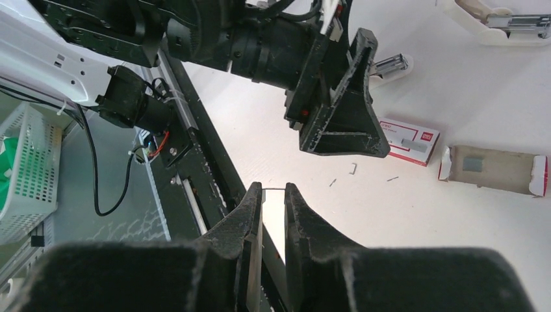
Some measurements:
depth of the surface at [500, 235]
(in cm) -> 24.9
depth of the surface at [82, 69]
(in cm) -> 37.7
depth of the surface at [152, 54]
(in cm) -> 21.3
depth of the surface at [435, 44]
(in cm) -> 33.0
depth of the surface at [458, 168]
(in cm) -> 27.5
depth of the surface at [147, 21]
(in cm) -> 19.4
